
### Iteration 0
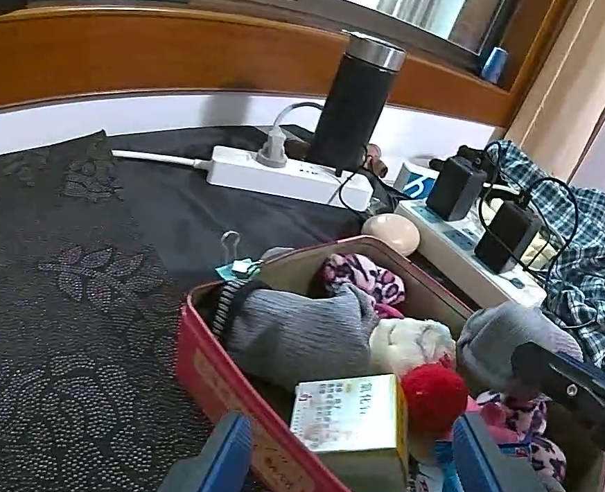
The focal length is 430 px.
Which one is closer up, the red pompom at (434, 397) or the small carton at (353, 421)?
I'd say the small carton.
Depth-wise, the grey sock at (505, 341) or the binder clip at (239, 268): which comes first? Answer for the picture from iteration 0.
The grey sock is in front.

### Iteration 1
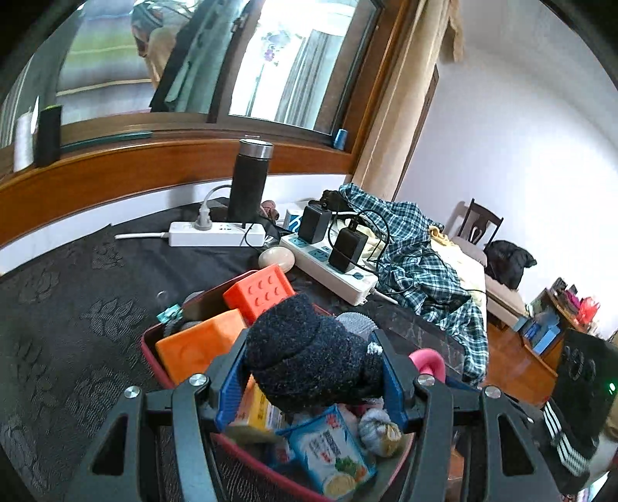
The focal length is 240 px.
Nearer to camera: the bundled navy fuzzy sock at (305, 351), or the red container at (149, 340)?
The closer one is the bundled navy fuzzy sock.
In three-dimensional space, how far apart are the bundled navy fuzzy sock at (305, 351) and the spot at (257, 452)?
roughly 164 mm
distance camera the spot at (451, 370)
Maybe 314 mm.
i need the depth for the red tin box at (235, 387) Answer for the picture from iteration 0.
About 189 mm.
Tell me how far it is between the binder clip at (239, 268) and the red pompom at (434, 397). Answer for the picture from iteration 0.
Somewhere around 130 mm.
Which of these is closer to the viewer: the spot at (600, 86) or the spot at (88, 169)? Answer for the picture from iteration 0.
The nearer one is the spot at (88, 169).
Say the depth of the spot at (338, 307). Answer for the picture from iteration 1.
Depth: 375 mm.
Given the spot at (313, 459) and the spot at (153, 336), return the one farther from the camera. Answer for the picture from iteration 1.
Farther: the spot at (153, 336)
